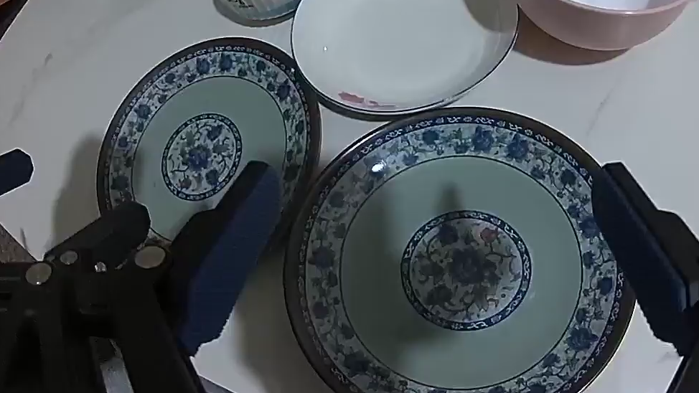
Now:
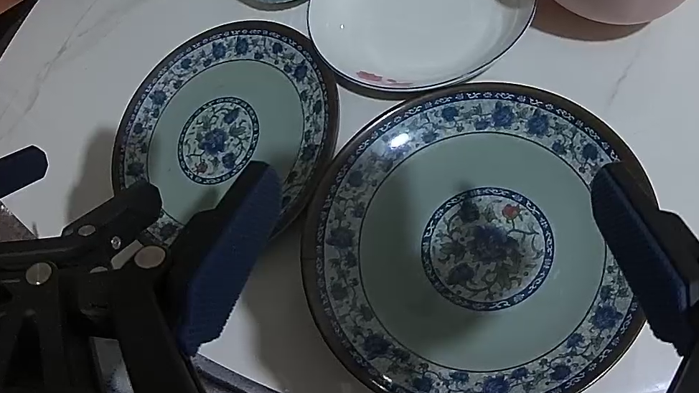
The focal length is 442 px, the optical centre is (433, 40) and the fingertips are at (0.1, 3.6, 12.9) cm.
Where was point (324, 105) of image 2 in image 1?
[307, 125]
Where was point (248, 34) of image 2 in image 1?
[232, 51]
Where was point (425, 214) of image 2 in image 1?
[404, 236]
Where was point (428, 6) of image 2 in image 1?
[411, 27]
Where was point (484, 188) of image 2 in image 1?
[462, 211]
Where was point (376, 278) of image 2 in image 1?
[356, 298]
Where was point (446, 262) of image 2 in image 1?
[425, 283]
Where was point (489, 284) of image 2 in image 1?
[467, 305]
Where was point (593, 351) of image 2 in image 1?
[569, 371]
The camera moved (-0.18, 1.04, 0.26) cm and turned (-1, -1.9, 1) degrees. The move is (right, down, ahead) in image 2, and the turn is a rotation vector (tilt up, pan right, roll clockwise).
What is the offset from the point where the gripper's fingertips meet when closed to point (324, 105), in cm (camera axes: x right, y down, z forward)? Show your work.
Match in image 1: (307, 125)
Lens distortion: too large to triangulate
Estimated depth ≈ 28.4 cm
Right of the camera ≈ -7.2 cm
Down from the camera ≈ 4.3 cm
Offset = (right, down, depth) - fingertips = (-7.2, 4.3, 28.4) - (0.1, 3.6, 12.9) = (-7.3, 0.7, 15.5) cm
Would closing now pinch that exact spot? no
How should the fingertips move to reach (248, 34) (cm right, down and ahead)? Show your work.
Match in image 1: (232, 51)
Lens distortion: too large to triangulate
Estimated depth ≈ 33.7 cm
Right of the camera ≈ -15.1 cm
Down from the camera ≈ -0.5 cm
Offset = (right, down, depth) - fingertips = (-15.1, -0.5, 33.7) - (0.1, 3.6, 12.9) = (-15.2, -4.1, 20.8) cm
Would closing now pinch that exact spot? no
